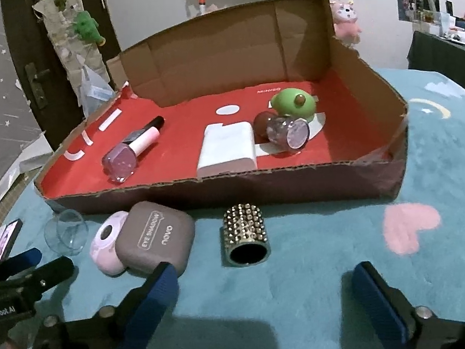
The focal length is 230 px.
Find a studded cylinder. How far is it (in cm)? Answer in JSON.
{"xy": [245, 238], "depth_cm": 12.0}
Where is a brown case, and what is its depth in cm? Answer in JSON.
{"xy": [157, 238], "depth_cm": 13.2}
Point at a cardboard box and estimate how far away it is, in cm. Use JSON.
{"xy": [225, 194], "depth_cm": 14.9}
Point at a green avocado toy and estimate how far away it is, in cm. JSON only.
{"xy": [293, 104], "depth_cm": 20.0}
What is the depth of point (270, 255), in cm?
13.2
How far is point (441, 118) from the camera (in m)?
0.21
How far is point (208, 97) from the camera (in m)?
0.35
